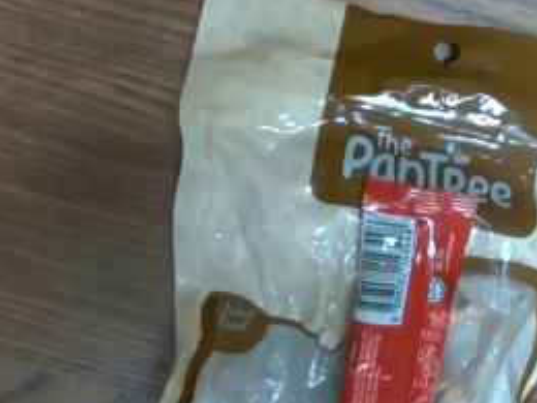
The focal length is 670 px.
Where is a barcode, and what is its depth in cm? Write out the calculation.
Location: (387, 230)
Endpoints: (379, 322), (390, 215)
Span in the image = sqrt((390 - 379)^2 + (322 - 215)^2) = 108 px
Actual span: about 3.2 cm
Distance = focal length * actual span / span in the image = 670 * 3.2 / 108 = 19.9 cm
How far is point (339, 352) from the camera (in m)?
0.208
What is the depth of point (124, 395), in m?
0.243
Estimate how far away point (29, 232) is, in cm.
23.1
